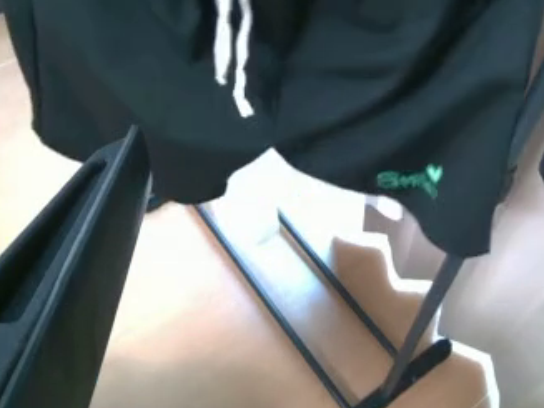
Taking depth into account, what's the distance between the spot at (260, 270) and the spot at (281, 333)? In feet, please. Straight line: 0.6 feet.
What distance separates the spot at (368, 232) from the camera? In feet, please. I'd estimate 4.5 feet.
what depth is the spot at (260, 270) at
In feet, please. Around 4.5 feet.
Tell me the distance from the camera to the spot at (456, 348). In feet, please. 4.1 feet.
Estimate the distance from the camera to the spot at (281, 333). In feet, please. Around 4.2 feet.
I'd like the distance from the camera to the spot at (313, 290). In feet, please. The camera is 4.4 feet from the spot at (313, 290).
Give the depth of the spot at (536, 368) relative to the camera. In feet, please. It's about 3.4 feet away.
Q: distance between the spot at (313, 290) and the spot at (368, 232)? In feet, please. That's roughly 0.7 feet.
